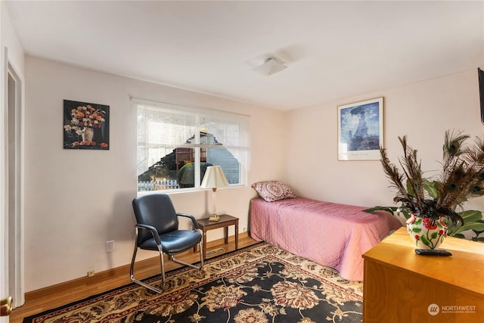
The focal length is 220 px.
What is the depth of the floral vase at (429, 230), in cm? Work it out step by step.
Opposite edges: (406, 230), (447, 230)
Actual size ≈ 21.3 cm
Apparent size = 447 - 406 = 41 px
Distance from the camera = focal length × actual size / apparent size = 220 × 21.3 / 41 = 114.3 cm
